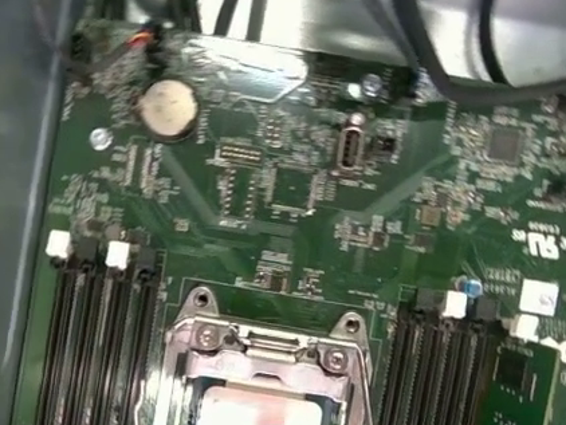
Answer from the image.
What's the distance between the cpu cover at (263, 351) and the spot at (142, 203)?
7.0 centimetres
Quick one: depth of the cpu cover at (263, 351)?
18.7 centimetres
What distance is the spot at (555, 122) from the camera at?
20.6 centimetres
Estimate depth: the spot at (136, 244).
19.1 centimetres
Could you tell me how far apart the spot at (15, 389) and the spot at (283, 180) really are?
12.6 centimetres
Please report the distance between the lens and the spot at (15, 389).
18.6 centimetres
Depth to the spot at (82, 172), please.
19.2 centimetres
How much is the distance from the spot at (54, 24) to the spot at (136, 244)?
8.1 centimetres
